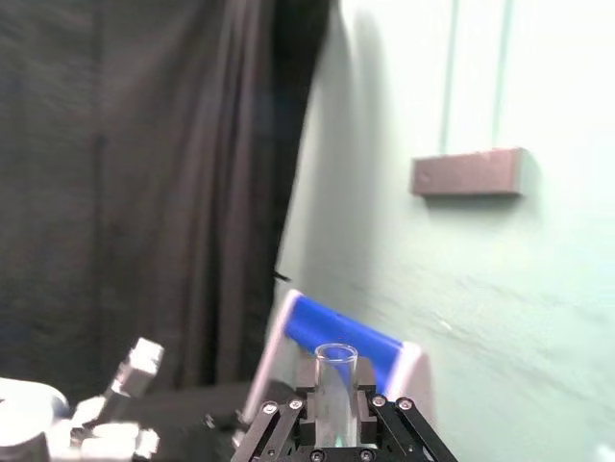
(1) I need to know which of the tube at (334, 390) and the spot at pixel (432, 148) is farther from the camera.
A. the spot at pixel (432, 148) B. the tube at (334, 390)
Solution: A
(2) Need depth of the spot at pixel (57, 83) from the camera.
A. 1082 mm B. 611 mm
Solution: A
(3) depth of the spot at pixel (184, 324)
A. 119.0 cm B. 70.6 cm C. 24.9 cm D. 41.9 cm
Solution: A
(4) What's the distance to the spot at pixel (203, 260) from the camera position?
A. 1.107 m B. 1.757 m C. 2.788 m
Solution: A
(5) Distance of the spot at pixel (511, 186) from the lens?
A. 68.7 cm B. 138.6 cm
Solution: A
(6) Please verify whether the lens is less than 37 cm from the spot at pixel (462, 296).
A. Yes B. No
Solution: B
